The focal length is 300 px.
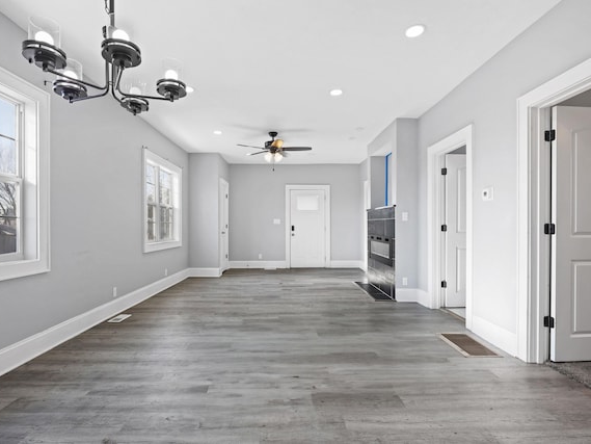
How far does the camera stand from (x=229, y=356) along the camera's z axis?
2535 millimetres

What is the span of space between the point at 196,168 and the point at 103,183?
3143 millimetres

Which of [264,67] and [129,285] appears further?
[129,285]

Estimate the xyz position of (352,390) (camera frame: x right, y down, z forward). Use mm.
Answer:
(380, 1130, 2029)

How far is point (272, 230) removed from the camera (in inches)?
307

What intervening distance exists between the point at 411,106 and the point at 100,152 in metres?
3.89

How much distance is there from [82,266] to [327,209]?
579 centimetres

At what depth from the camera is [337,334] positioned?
3.08m

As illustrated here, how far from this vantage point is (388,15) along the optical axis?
7.40ft

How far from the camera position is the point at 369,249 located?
5912 millimetres

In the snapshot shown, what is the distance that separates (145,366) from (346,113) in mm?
3782

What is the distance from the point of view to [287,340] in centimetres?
290

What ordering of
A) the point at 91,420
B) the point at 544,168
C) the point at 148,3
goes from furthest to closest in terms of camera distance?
the point at 544,168, the point at 148,3, the point at 91,420

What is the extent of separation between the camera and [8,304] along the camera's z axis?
2179 mm

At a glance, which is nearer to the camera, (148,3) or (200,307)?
(148,3)

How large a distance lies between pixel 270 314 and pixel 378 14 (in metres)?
3.23

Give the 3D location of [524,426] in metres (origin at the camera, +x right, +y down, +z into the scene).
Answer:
(1.26, 1.13, 1.71)

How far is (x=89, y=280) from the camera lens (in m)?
3.17

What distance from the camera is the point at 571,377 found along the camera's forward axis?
2.24 meters

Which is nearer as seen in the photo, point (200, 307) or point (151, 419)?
point (151, 419)

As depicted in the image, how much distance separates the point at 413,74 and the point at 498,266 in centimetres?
206

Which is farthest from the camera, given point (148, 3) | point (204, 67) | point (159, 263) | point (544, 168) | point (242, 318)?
point (159, 263)

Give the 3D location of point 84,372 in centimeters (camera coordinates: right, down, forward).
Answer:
(-159, 114, 219)
